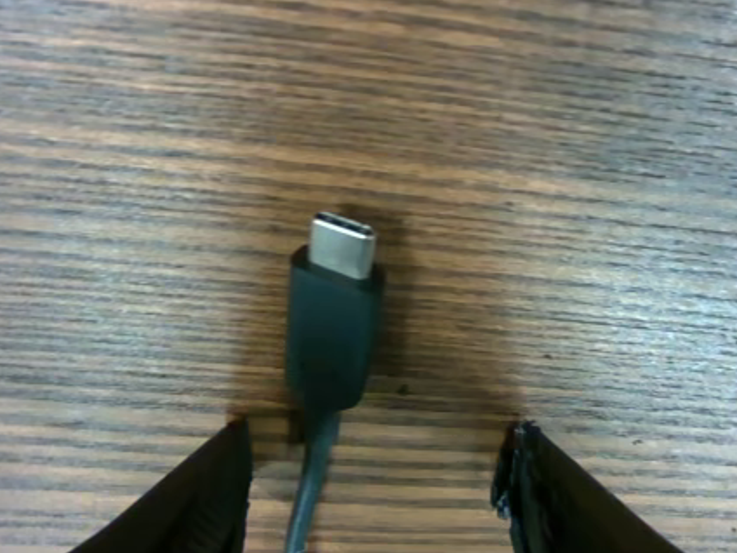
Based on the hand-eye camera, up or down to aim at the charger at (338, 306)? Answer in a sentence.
To aim directly at the charger at (338, 306), the end effector must shift, in its own camera frame, up.
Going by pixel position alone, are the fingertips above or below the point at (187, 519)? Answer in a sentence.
In the picture, the fingertips are above the point at (187, 519).
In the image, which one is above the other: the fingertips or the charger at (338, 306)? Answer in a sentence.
The charger at (338, 306) appears above the fingertips in the image.
